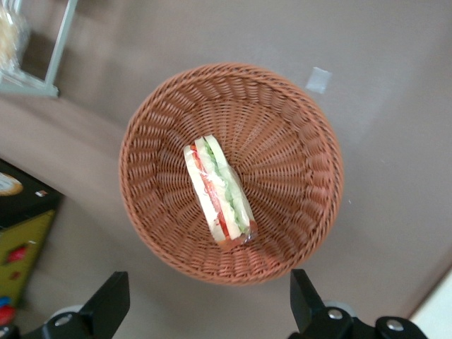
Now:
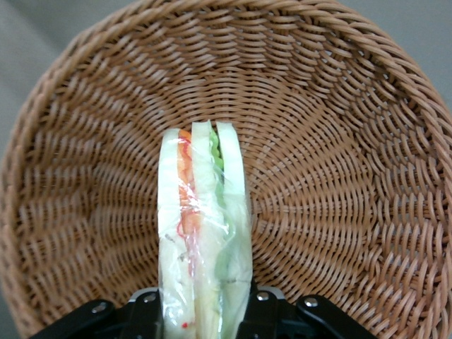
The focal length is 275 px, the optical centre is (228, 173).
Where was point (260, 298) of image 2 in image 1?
on the gripper
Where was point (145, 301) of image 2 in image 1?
on the gripper
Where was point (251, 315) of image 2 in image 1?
on the gripper
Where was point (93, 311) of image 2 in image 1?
on the gripper
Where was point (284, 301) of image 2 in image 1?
on the gripper
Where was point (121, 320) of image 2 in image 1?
on the gripper
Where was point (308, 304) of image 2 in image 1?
on the gripper
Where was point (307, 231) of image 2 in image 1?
[270, 173]
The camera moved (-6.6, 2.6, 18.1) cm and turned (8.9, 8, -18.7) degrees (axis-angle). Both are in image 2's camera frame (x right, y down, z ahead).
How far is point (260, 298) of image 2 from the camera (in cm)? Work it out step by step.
Match in image 1: it moves with the camera, so can't triangulate
Estimated depth ≈ 11.4 cm
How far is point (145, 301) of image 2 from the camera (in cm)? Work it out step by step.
Match in image 1: it moves with the camera, so can't triangulate
Estimated depth ≈ 11.2 cm
